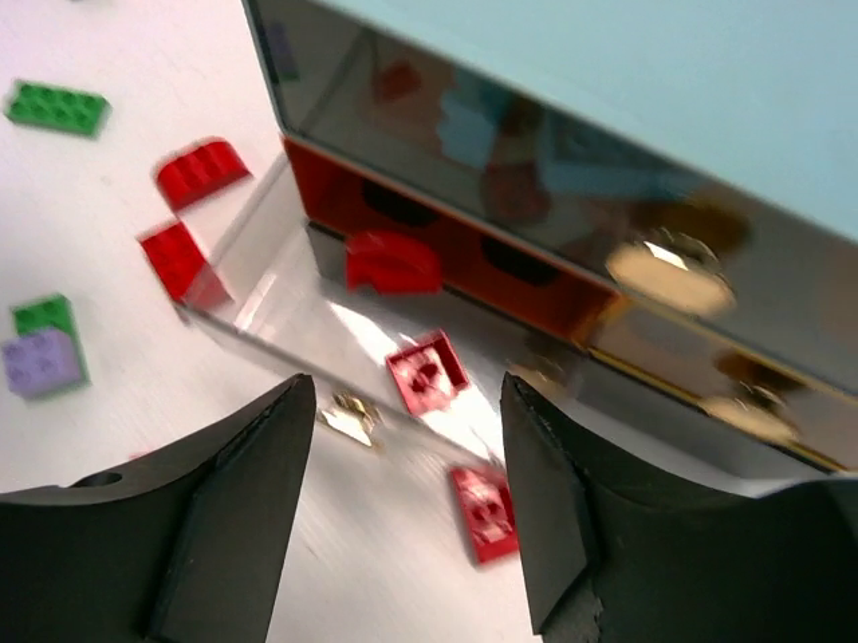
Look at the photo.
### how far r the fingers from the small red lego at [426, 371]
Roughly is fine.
About 10 centimeters from the small red lego at [426, 371].

